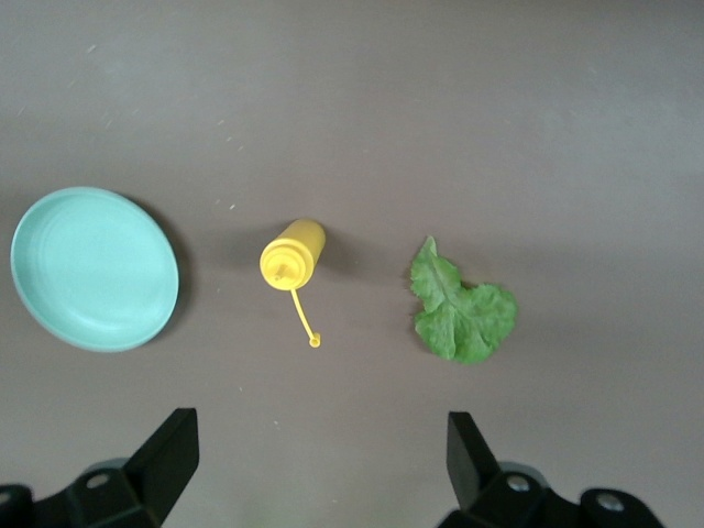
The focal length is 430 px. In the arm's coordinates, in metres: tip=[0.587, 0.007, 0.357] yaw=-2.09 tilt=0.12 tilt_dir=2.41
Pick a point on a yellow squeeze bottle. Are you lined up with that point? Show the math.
Yellow squeeze bottle: at (289, 257)
Going straight down, the gripper lands at: (350, 246)
Gap right in the image ~ -0.048 m
Gap up in the image ~ 0.019 m, after correcting for the viewing angle (in raw pixels, the point is below the landing spot)
Image right, in the arm's axes = (cos(yaw), sin(yaw)) = (cos(-2.09), sin(-2.09)) = (-0.496, -0.868)
Image up, in the arm's axes = (-sin(yaw), cos(yaw)) = (0.868, -0.496)
Move = gap right * image right + gap up * image up = -0.048 * (-0.496, -0.868) + 0.019 * (0.868, -0.496) = (0.040, 0.032) m
New position = tip + move = (0.587, 0.007) + (0.040, 0.032) = (0.627, 0.039) m
Distance to move = sqrt(0.040**2 + 0.032**2) = 0.051 m
Lined up (within 0.02 m)? 0.051 >= 0.02, so no
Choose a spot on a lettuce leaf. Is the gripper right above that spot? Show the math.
Lettuce leaf: at (463, 323)
Going straight down, the gripper lands at: (350, 246)
Gap right in the image ~ 0.139 m
Gap up in the image ~ -0.096 m
Image right, in the arm's axes = (cos(yaw), sin(yaw)) = (cos(-2.09), sin(-2.09)) = (-0.496, -0.868)
Image up, in the arm's axes = (-sin(yaw), cos(yaw)) = (0.868, -0.496)
Move = gap right * image right + gap up * image up = 0.139 * (-0.496, -0.868) + (-0.096) * (0.868, -0.496) = (-0.152, -0.073) m
New position = tip + move = (0.587, 0.007) + (-0.152, -0.073) = (0.435, -0.066) m
Distance to move = sqrt((-0.152)**2 + (-0.073)**2) = 0.169 m
Lined up (within 0.02 m)? 0.169 >= 0.02, so no
